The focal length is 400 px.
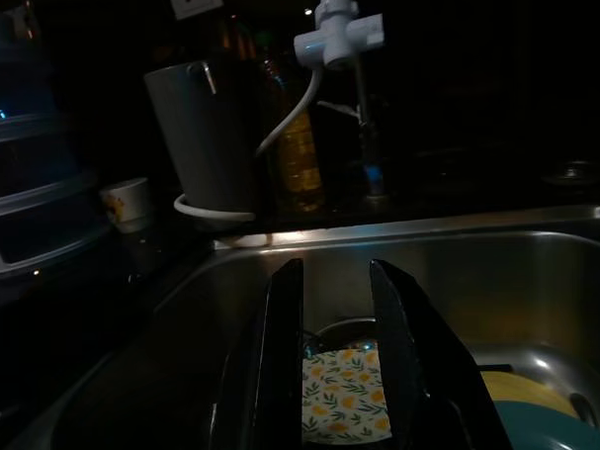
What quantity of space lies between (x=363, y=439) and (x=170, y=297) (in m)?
0.287

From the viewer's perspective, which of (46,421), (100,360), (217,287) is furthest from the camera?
(217,287)

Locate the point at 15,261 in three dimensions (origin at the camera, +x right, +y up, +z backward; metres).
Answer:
(-0.441, -0.056, -0.613)

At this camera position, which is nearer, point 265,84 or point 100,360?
point 100,360

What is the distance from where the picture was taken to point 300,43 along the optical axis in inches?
14.73

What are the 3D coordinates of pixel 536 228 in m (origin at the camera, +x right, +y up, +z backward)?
(0.279, -0.004, -0.464)

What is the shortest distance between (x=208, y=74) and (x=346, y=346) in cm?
41.9

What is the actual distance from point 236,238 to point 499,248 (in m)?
0.371

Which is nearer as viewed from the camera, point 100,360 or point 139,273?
point 100,360

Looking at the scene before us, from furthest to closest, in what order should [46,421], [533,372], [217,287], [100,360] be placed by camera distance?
[217,287] > [533,372] > [100,360] > [46,421]

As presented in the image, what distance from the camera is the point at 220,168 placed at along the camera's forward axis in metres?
0.581

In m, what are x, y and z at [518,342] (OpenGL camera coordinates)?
(0.281, -0.151, -0.509)

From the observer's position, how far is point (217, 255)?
0.610 meters

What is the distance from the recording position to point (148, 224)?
72.3cm

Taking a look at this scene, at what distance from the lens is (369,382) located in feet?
1.575

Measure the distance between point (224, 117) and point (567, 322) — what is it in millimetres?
507

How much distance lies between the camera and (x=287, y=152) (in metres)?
0.607

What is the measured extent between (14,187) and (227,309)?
0.377 metres

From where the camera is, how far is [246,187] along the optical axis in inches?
23.96

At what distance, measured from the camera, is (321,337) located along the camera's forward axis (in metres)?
0.569

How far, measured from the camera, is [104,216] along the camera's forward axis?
0.711m

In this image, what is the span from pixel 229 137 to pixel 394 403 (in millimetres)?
537
